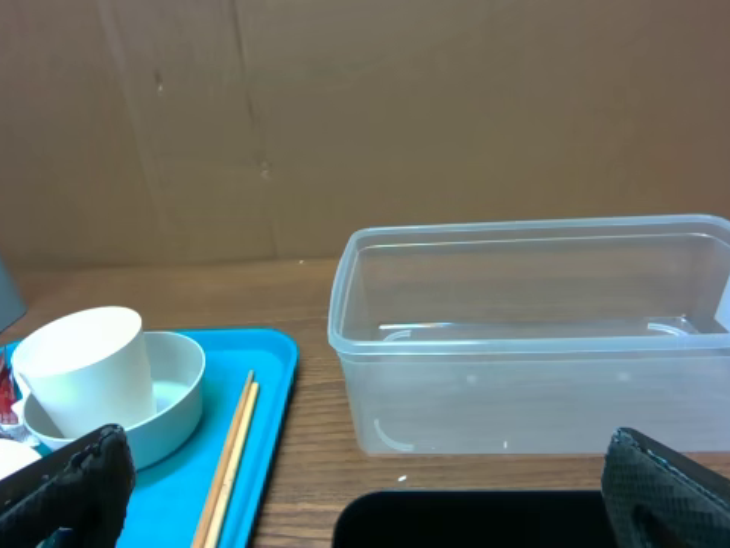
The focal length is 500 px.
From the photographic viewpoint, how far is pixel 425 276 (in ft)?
1.478

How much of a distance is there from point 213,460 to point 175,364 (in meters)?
0.091

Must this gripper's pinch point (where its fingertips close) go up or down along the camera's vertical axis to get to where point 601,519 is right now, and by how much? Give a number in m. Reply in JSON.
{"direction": "down", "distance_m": 0.090}

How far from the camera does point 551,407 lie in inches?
11.97

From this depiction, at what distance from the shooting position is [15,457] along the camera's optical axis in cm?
32.9

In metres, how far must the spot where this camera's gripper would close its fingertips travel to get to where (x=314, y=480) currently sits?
0.251

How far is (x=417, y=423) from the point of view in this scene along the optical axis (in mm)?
321

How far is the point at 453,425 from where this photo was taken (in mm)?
319

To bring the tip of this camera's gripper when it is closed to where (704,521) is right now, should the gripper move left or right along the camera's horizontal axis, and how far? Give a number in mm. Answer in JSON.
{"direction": "right", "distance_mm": 47}

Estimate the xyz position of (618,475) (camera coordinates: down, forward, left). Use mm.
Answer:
(37, 90, -46)

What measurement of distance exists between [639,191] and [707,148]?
0.083m

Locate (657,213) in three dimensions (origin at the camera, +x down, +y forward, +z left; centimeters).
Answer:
(-7.4, 59.9, -35.8)

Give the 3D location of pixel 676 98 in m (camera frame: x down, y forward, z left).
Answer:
(-0.194, 0.537, -0.343)

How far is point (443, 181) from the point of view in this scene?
596mm

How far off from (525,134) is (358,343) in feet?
1.276

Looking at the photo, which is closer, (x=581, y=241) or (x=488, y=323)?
(x=581, y=241)

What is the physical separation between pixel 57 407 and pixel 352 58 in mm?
431

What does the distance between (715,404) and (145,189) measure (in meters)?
0.617

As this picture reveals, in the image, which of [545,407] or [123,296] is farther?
[123,296]

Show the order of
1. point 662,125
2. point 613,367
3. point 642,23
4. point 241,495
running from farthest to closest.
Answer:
point 662,125, point 642,23, point 241,495, point 613,367

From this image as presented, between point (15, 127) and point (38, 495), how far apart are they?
2.231ft

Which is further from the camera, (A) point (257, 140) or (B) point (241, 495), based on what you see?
(A) point (257, 140)

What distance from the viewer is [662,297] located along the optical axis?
1.451 feet

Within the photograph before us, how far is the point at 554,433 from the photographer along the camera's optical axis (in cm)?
31.8

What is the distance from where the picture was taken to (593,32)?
20.19 inches

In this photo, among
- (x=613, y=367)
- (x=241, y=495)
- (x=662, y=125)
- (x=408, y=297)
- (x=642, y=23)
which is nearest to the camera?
(x=613, y=367)

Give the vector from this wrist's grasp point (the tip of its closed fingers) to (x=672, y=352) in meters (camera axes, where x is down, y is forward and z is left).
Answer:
(0.009, 0.177, -0.171)
